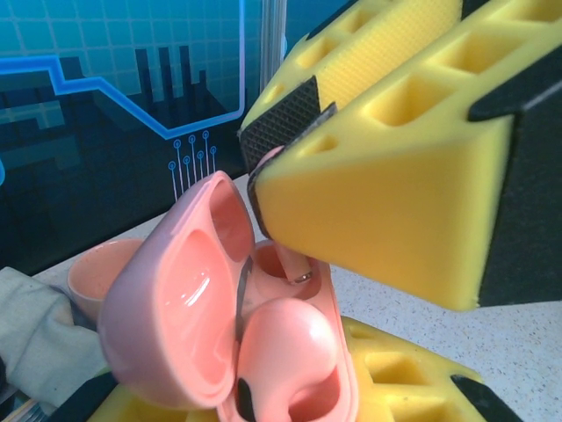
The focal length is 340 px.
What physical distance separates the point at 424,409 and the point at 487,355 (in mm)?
471

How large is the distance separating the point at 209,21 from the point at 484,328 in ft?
2.197

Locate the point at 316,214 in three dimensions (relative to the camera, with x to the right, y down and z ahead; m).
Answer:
(0.006, 0.001, 0.057)

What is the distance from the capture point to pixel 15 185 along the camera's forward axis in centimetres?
45.7

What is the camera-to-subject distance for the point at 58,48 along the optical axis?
444 millimetres

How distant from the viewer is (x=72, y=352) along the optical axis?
35.5 centimetres

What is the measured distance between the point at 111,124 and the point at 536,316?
0.703 meters

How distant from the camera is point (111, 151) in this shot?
1.812ft

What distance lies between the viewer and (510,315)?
49.0 centimetres

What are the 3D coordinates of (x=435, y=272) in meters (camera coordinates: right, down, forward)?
(0.024, 0.010, 0.052)

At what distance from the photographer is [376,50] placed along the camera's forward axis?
73mm

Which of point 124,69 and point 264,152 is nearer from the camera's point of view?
point 264,152

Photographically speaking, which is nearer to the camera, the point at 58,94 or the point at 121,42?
the point at 58,94

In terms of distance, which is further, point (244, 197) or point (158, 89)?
point (244, 197)

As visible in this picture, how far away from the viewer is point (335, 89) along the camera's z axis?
7.5 centimetres

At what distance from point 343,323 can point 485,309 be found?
522mm

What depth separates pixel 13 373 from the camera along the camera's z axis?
0.348m

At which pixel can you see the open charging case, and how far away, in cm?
(189, 303), 5.0 cm
